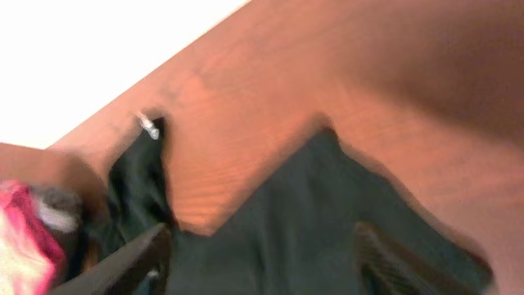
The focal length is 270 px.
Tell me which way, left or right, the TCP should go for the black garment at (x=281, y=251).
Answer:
right
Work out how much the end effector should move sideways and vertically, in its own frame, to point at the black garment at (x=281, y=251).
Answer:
right by 2 centimeters / down by 15 centimeters
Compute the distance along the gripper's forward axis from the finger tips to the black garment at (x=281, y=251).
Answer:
14 centimeters
